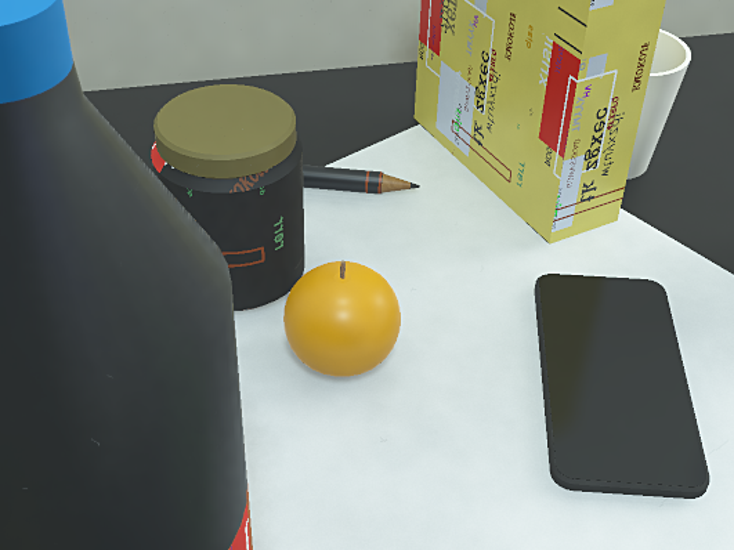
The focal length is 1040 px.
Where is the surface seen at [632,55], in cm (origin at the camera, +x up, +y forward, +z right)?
(12.4, 58.9, 15.0)

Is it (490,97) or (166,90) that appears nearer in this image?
(490,97)

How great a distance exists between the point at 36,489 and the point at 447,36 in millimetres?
515

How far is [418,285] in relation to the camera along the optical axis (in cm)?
62.0

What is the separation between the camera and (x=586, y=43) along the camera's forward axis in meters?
0.565

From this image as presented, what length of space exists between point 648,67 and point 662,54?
108mm

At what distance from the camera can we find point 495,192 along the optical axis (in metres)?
0.692

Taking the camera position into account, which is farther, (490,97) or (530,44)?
(490,97)

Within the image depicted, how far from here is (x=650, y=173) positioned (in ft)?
2.359

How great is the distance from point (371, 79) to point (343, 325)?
1.110 ft

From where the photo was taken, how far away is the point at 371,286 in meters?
0.534

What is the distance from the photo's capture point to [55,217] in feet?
0.704

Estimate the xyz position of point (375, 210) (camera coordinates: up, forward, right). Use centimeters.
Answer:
(4.2, 67.7, 0.5)

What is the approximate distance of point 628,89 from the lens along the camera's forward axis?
0.604 meters

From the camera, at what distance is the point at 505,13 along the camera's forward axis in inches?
24.45

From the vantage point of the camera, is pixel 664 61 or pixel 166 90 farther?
pixel 166 90

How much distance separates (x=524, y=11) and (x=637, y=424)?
245 mm
